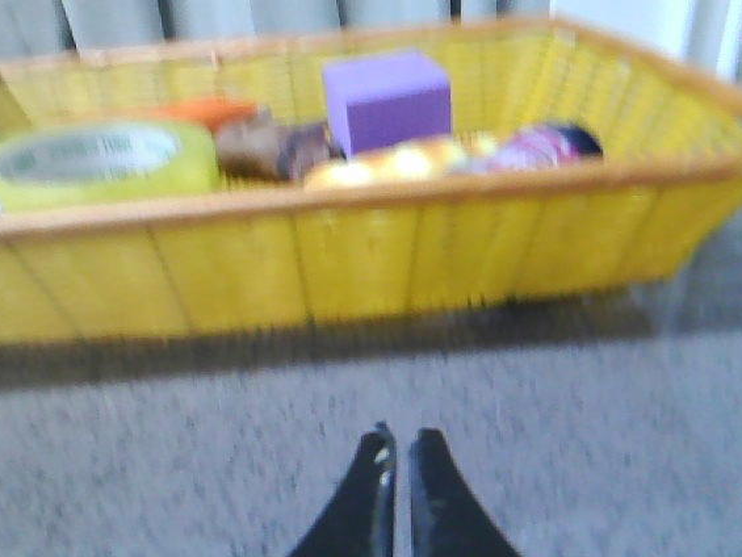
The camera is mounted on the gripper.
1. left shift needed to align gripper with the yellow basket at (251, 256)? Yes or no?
Yes
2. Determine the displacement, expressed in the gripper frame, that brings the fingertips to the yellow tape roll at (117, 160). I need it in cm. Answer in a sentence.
Head 14.0cm left, 2.2cm up and 24.2cm forward.
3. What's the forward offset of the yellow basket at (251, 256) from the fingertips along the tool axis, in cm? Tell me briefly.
11.3cm from the fingertips.
